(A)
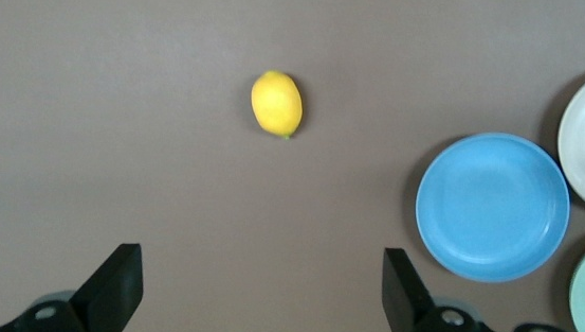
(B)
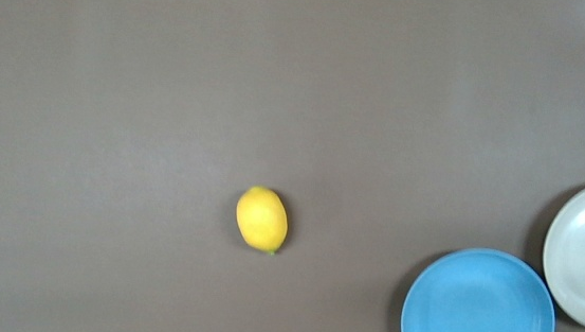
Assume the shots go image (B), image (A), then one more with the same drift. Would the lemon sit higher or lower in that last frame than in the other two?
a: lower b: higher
b: higher
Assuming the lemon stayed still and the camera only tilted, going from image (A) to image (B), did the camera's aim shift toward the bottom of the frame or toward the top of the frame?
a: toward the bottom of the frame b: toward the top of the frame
b: toward the top of the frame
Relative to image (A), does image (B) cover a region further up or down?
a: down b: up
b: up
